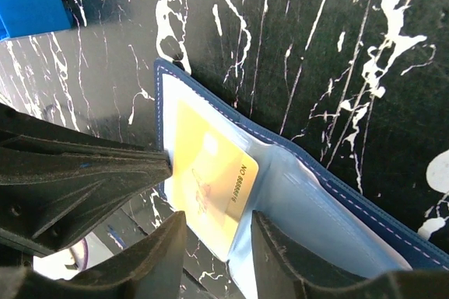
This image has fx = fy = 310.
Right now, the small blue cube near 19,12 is 17.1 centimeters from the gripper tips.
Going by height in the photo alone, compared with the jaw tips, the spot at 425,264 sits lower.
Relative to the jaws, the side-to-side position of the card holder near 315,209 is 3.7 centimeters right.
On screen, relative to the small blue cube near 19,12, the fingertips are lower.
